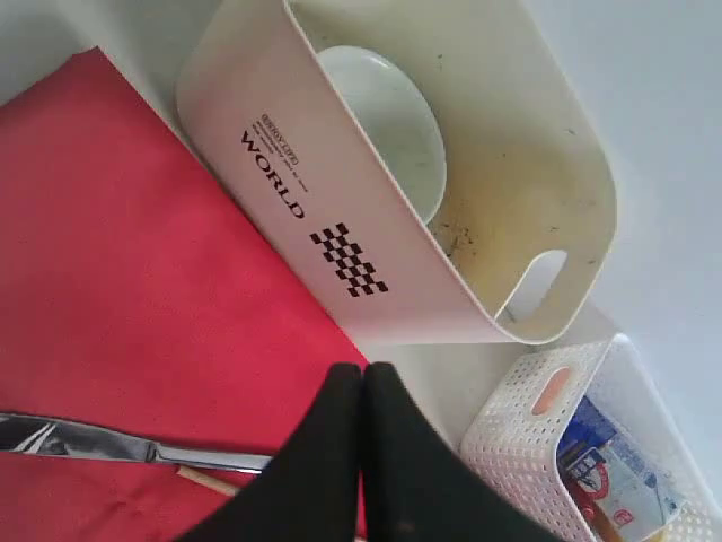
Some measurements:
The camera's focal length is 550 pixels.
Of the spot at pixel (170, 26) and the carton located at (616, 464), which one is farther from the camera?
carton located at (616, 464)

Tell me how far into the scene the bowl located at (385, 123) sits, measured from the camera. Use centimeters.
40.6

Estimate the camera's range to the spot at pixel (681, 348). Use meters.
0.420

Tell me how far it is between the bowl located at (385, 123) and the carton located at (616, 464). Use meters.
0.313

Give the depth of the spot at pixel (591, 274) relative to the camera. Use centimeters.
32.2

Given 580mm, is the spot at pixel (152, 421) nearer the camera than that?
yep

